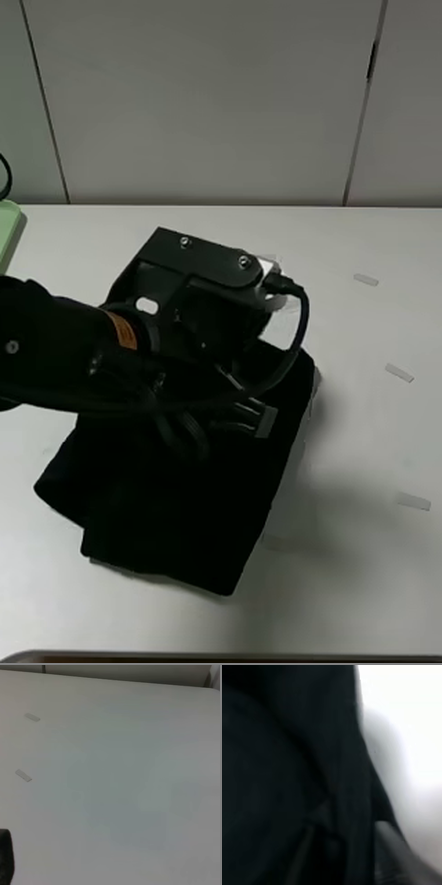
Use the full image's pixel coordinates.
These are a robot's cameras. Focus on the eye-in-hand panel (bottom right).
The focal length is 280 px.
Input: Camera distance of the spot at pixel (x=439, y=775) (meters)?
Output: 0.235 meters.
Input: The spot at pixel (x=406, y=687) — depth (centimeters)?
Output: 25.6 centimeters.
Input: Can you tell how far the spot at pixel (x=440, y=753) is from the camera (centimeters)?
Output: 24.1 centimeters.
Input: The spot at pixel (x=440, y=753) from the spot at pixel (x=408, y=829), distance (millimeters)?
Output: 73 millimeters.
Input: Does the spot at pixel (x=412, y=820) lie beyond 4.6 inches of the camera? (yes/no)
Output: Yes.
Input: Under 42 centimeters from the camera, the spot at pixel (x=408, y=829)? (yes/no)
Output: Yes.
